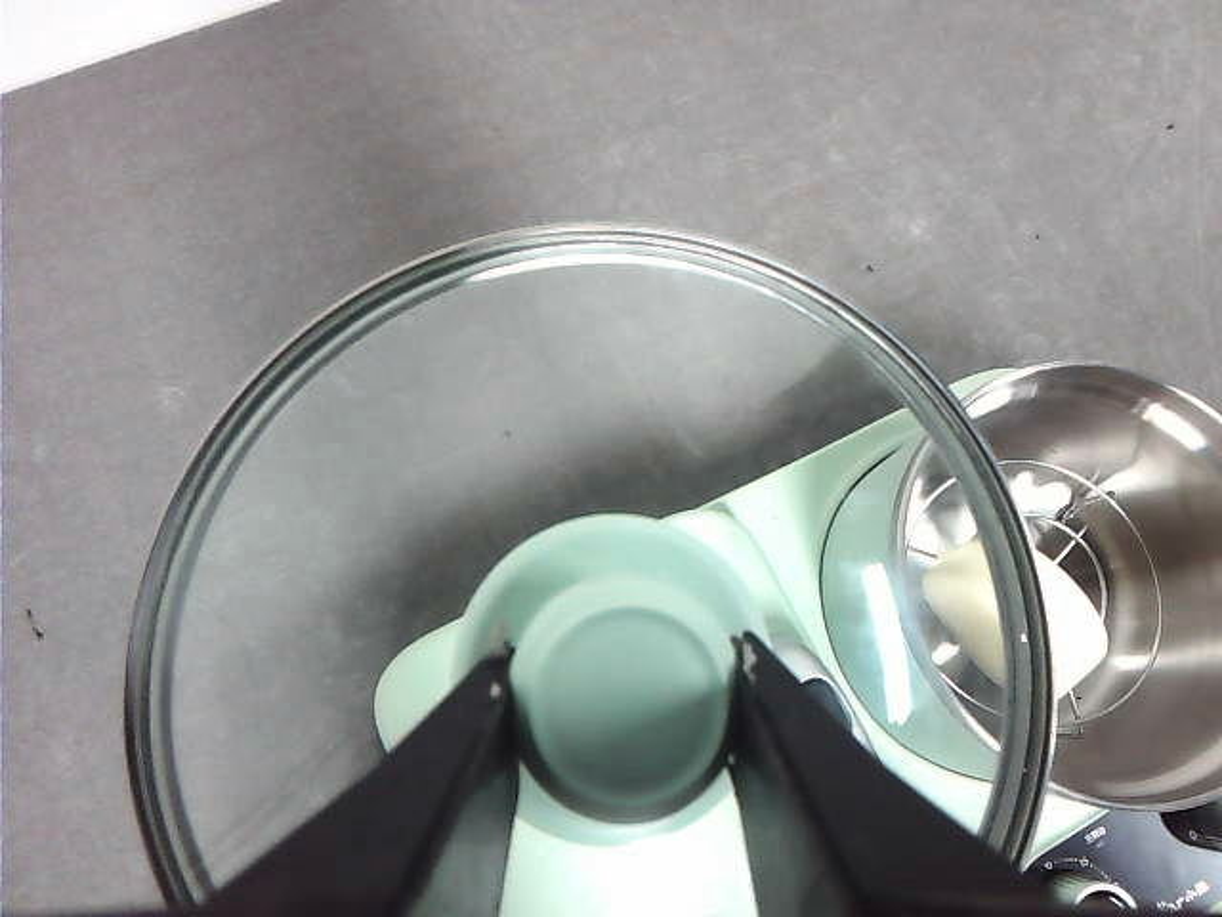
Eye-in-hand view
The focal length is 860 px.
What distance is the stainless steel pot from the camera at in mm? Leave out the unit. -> 369
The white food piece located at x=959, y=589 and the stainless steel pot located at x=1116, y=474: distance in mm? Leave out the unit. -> 103
